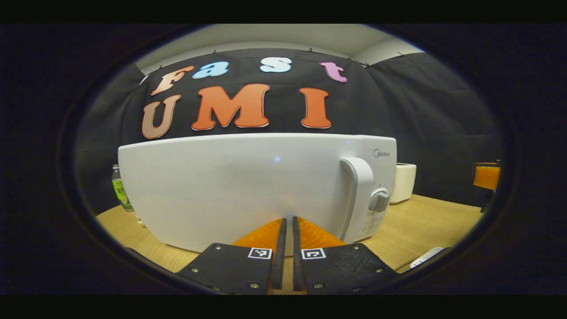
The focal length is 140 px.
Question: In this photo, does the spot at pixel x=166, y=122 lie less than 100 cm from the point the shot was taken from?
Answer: yep

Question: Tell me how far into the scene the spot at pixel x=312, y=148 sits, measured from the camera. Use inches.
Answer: 5.8 in

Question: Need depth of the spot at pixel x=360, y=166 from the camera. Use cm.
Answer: 14.1 cm

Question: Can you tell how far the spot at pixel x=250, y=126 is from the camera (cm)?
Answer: 61.5 cm

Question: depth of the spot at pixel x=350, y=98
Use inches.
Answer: 27.5 in

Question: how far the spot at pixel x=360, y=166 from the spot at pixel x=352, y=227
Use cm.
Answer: 9.0 cm

